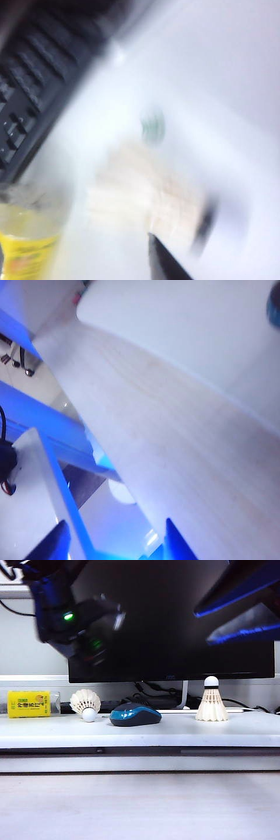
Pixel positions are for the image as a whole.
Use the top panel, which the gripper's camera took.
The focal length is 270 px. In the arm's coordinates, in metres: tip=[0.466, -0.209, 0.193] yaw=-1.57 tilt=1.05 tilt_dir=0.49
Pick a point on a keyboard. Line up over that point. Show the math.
Keyboard: at (4, 122)
Spot straight below the gripper: (192, 246)
Error right in the image ≈ -0.164 m
Error up in the image ≈ 0.110 m
Image right, in the arm's axes = (cos(yaw), sin(yaw)) = (cos(-1.57), sin(-1.57)) = (0.001, -1.000)
Image up, in the arm's axes = (-sin(yaw), cos(yaw)) = (1.000, 0.001)
Move = error right × image right + error up × image up = -0.164 × (0.001, -1.000) + 0.110 × (1.000, 0.001) = (0.110, 0.164) m
Goal = tip + move = (0.466, -0.209) + (0.110, 0.164) = (0.576, -0.045) m
Distance to move = √(0.110² + 0.164²) = 0.197 m
Lined up before moving (within 0.02 m)? 0.197 ≥ 0.02, so no
